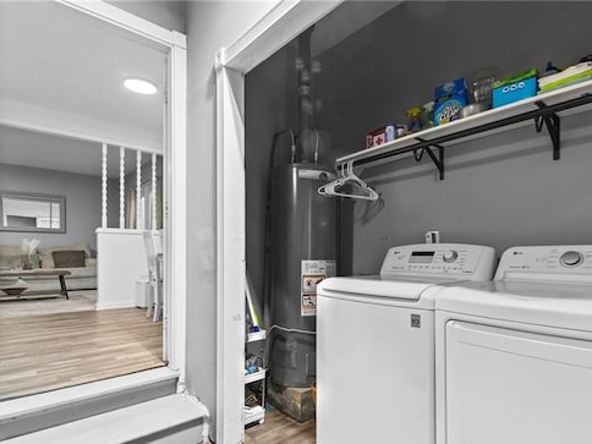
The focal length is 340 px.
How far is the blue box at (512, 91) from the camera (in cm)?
140.3
